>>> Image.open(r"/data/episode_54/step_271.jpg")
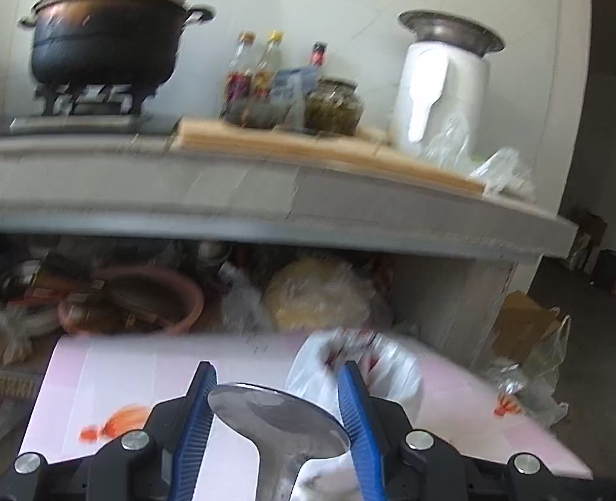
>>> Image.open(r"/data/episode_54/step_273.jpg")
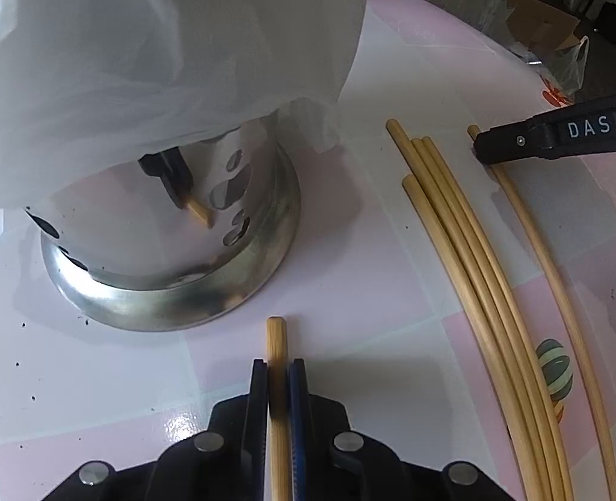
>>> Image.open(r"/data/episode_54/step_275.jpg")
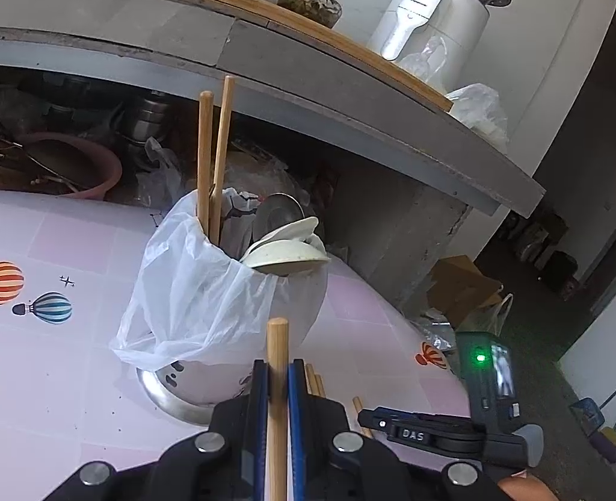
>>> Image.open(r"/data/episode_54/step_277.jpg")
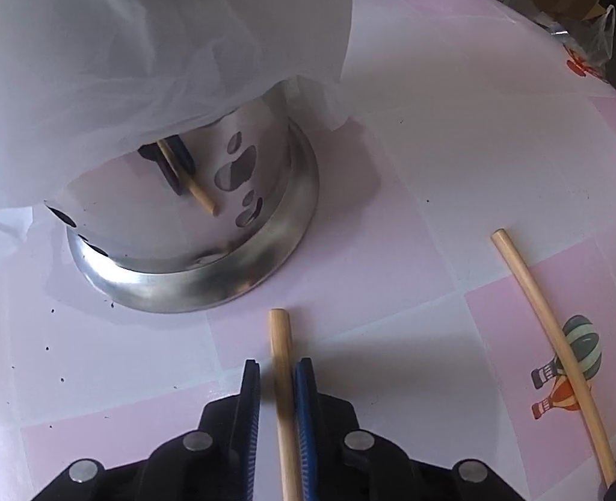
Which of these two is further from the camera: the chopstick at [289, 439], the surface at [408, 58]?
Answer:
surface at [408, 58]
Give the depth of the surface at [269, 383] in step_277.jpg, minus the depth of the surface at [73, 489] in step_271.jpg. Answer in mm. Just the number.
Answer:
71
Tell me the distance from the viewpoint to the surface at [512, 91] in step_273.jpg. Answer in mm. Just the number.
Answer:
248
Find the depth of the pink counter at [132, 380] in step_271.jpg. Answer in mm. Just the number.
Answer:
422
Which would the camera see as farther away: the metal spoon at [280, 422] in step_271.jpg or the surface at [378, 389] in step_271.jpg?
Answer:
surface at [378, 389] in step_271.jpg
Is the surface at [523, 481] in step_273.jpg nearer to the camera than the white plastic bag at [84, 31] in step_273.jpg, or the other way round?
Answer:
white plastic bag at [84, 31] in step_273.jpg
